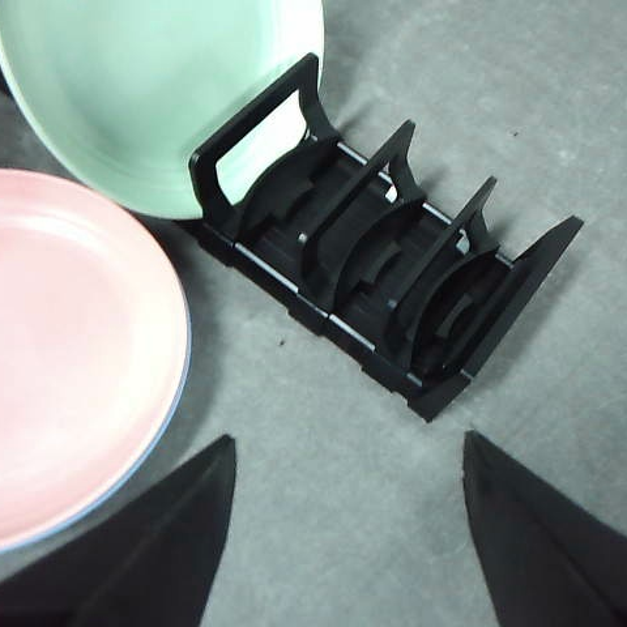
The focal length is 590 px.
If the left and right halves of the photo were swapped, would the part of the green plate near [124, 84] end up in the left half? Answer: no
If this photo were flipped top-to-bottom, on which side of centre would the green plate near [124, 84] be: left or right? Answer: left
